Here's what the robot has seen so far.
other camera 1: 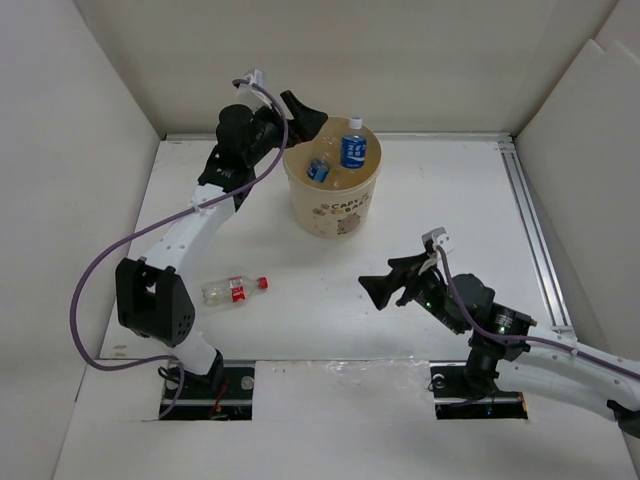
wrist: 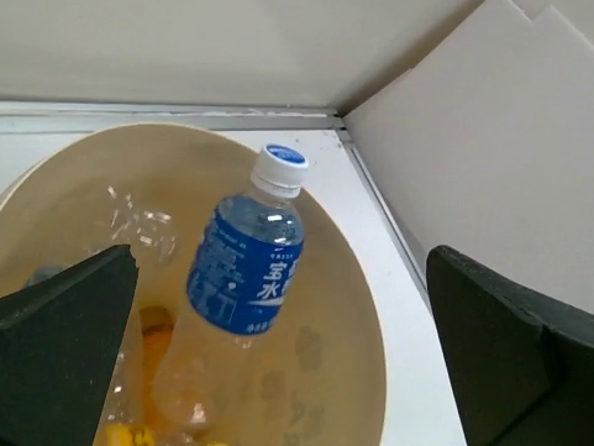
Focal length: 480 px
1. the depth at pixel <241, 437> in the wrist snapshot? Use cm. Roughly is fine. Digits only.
38
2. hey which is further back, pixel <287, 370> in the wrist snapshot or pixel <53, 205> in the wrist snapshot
pixel <287, 370> in the wrist snapshot
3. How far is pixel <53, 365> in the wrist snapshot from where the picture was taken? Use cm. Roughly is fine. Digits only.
10
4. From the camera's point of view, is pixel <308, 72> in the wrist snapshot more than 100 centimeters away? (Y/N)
N
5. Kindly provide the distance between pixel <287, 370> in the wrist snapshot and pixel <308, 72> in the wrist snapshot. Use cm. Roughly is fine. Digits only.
51
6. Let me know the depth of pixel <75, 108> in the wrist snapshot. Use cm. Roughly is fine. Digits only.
55
